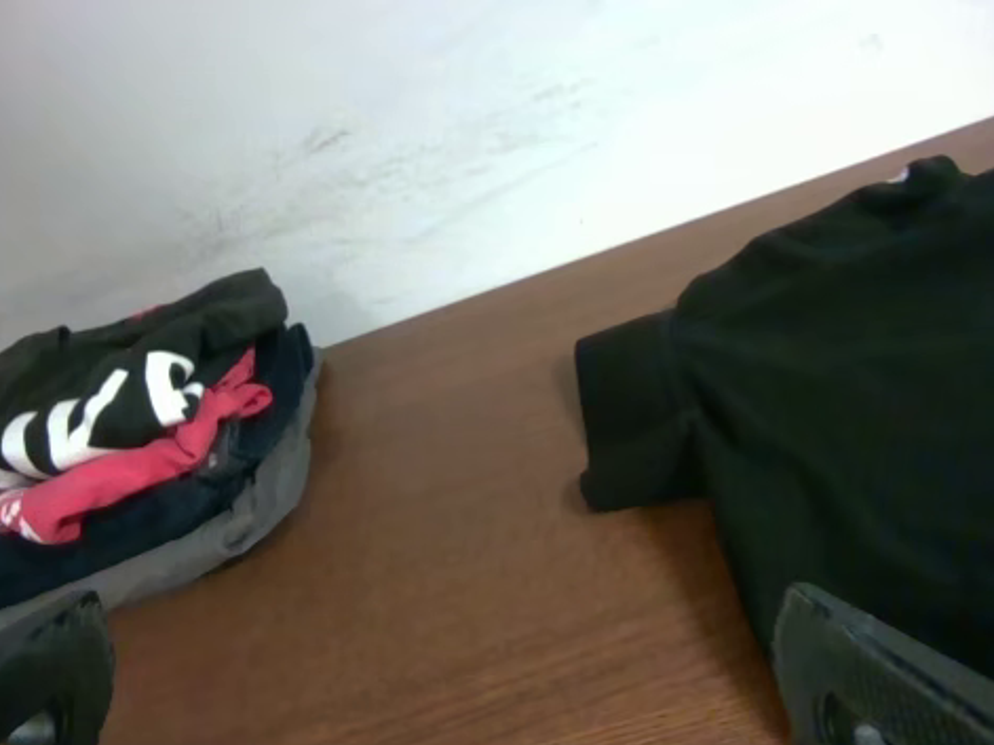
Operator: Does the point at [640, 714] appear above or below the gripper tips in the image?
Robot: below
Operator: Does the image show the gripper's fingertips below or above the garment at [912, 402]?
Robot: below
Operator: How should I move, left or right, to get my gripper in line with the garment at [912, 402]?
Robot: right
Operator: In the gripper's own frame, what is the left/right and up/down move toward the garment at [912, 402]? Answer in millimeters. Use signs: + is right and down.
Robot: (225, 82)
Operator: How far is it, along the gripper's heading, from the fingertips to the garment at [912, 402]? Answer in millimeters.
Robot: 221
